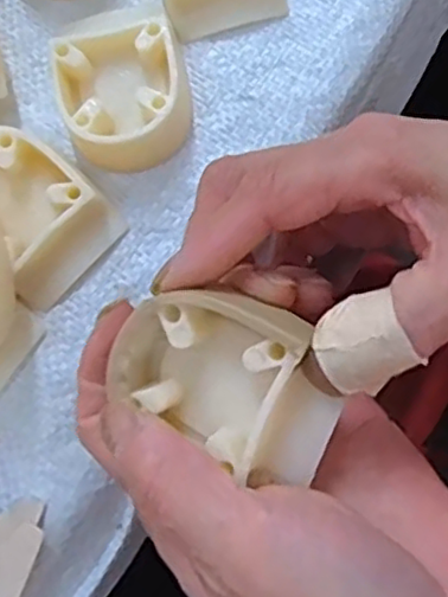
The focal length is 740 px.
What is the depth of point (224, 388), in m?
0.19
